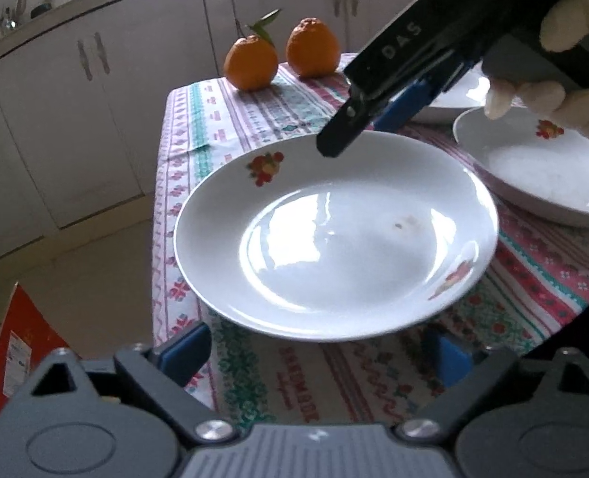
| spatial distance the spot at pixel (x=89, y=118) to the patterned tablecloth at (x=245, y=114) | 85.7 cm |
| estimated 3D distance, the spot at pixel (x=497, y=148) to the spot at pixel (x=368, y=267) | 19.0 cm |
| the patterned tablecloth at (x=245, y=114) camera distance | 40.5 cm |
| the spot at pixel (x=147, y=57)–the spot at pixel (x=230, y=318) distance | 107.3 cm |
| distance camera to the spot at pixel (x=422, y=118) | 31.2 cm |
